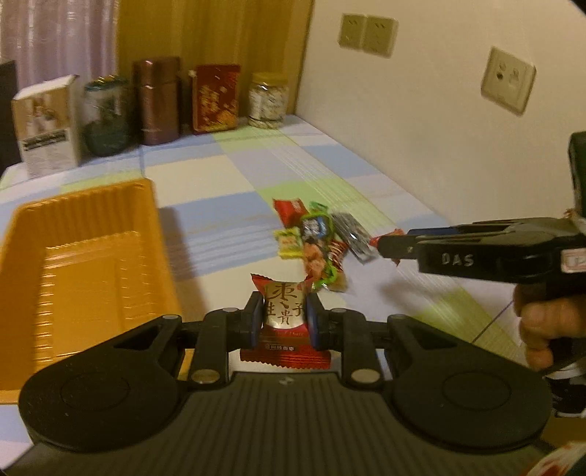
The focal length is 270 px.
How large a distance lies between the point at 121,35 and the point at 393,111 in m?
0.623

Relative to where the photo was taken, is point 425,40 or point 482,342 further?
point 425,40

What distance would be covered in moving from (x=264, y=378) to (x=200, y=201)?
0.371 meters

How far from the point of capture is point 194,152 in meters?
0.526

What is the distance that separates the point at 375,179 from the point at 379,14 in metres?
0.374

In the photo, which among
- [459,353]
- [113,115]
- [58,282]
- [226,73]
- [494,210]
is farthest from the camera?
[226,73]

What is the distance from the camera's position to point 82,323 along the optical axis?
0.710 ft

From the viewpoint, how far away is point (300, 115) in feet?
2.544

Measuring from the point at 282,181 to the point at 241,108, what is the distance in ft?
1.168

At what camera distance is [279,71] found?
2.210 feet

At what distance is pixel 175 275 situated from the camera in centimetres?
29.0

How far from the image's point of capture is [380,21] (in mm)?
425

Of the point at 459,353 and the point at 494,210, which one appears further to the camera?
the point at 494,210

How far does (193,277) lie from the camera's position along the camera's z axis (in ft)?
0.956

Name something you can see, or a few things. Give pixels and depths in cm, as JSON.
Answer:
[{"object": "jar", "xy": [267, 101], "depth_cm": 61.4}, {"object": "orange tray", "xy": [84, 278], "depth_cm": 25.8}, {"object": "wall", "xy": [421, 121], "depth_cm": 44.3}]

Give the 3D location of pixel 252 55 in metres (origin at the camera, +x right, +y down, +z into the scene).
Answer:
(-0.085, -0.458, 0.606)

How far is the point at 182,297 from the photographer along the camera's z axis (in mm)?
269

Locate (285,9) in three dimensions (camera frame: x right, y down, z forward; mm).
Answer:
(3, -589, 549)
